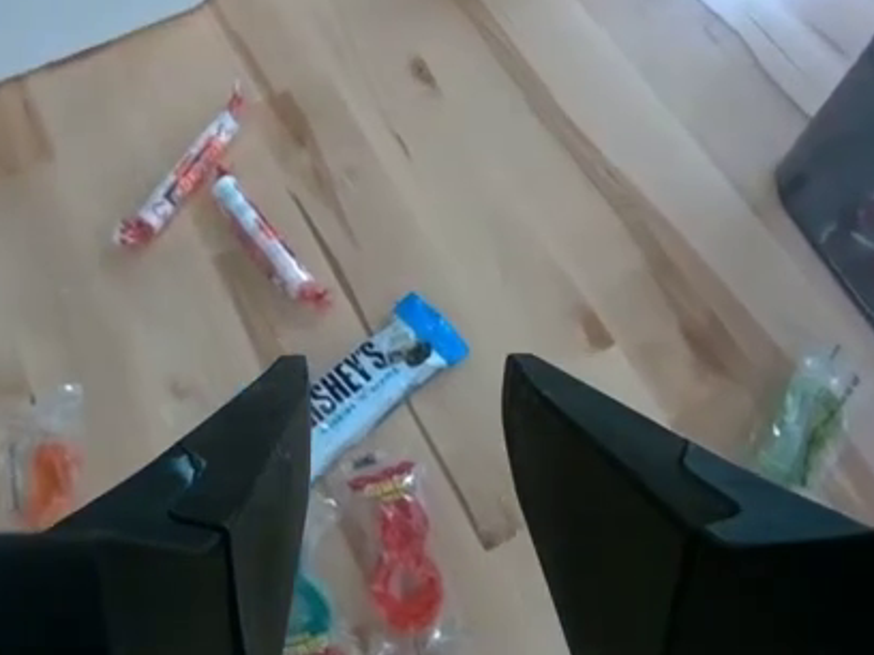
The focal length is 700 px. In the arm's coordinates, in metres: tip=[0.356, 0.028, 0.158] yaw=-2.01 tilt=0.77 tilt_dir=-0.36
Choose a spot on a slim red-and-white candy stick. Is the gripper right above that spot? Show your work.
Slim red-and-white candy stick: at (140, 225)
Spot straight below the gripper: (421, 494)
Error right in the picture ≈ -0.117 m
Error up in the picture ≈ 0.110 m
Picture right, in the arm's axes = (cos(yaw), sin(yaw)) = (cos(-2.01), sin(-2.01)) = (-0.425, -0.905)
Picture up, in the arm's axes = (-sin(yaw), cos(yaw)) = (0.905, -0.425)
Move = error right × picture right + error up × picture up = -0.117 × (-0.425, -0.905) + 0.110 × (0.905, -0.425) = (0.149, 0.059) m
New position = tip + move = (0.356, 0.028) + (0.149, 0.059) = (0.505, 0.087) m
Distance to move = √(0.149² + 0.059²) = 0.160 m
Lined up (within 0.02 m)? 0.160 ≥ 0.02, so no
